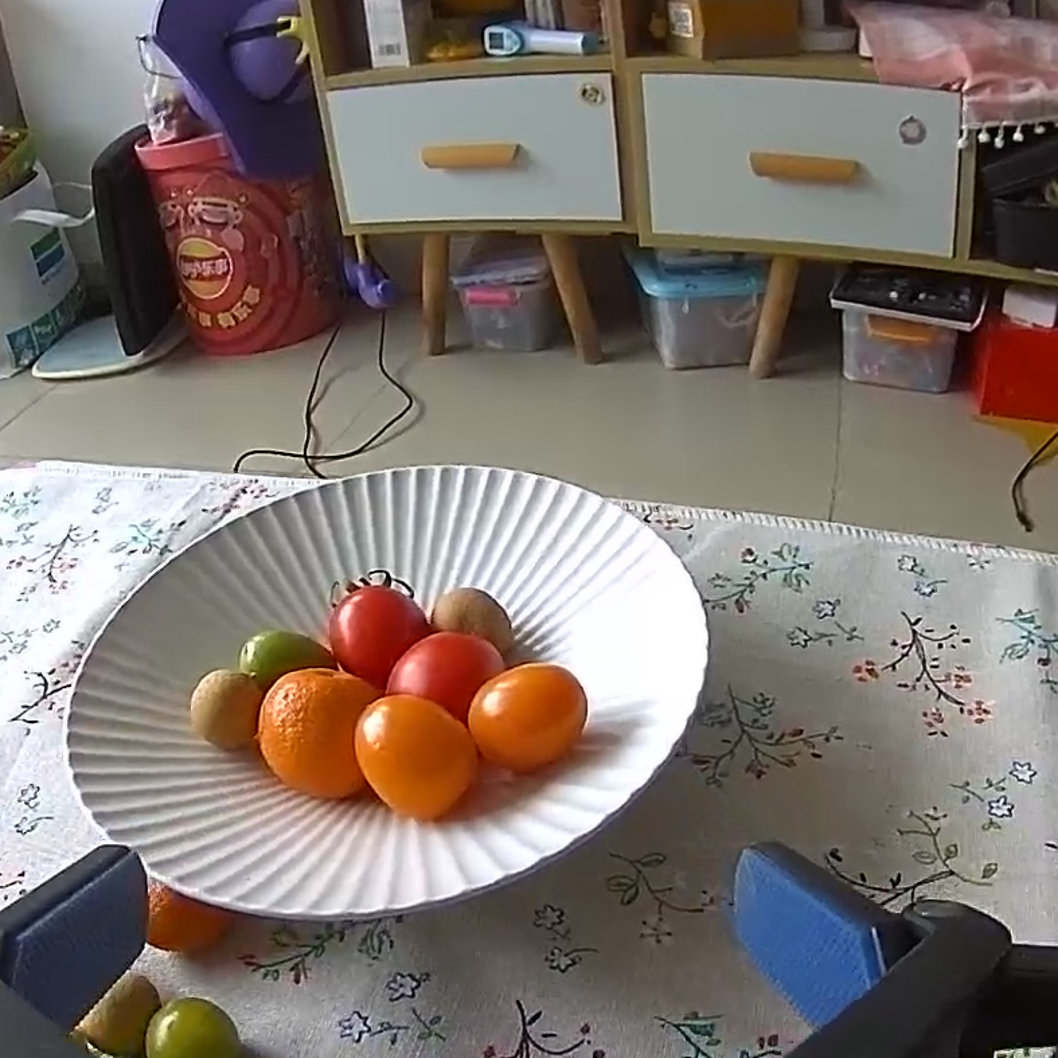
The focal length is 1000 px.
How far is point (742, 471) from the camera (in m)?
1.048
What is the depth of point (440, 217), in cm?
117.6
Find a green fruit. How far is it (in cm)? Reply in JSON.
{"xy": [191, 1047], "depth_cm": 24.1}
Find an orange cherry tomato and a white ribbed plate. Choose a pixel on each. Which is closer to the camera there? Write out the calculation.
Orange cherry tomato: pixel (527, 714), depth ≈ 28.3 cm
White ribbed plate: pixel (594, 592), depth ≈ 34.4 cm
Depths: 28.3 < 34.4
Closer to the camera: orange cherry tomato
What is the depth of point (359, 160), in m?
1.154
